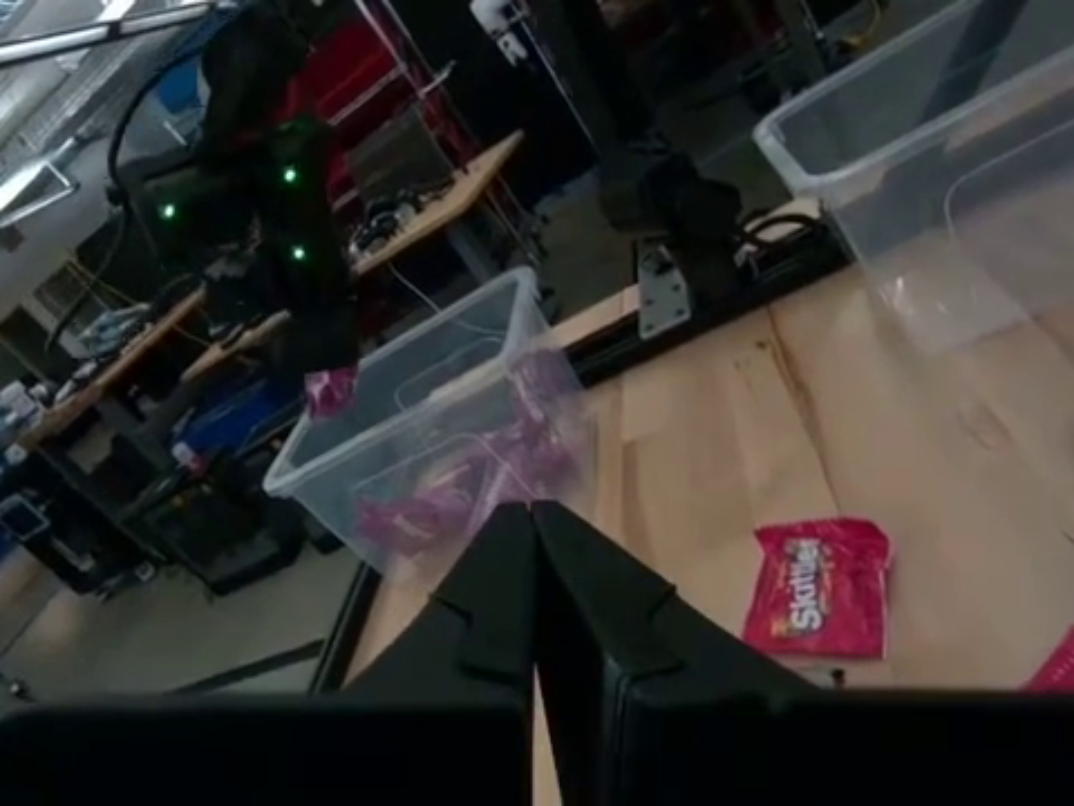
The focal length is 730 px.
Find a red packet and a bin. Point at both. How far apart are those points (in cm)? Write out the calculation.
Red packet: pixel (817, 603), depth ≈ 36.3 cm
Bin: pixel (459, 435), depth ≈ 54.2 cm
Difference in the image plane ≈ 19.5 cm
Depth difference = 54.2 − 36.3 = 17.9 cm
Total distance = √(difference in the image plane² + depth difference²) = √(19.5² + 17.9²) = 26.5 cm
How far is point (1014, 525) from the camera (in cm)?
34.2
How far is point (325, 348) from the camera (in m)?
0.52
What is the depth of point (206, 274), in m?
0.53
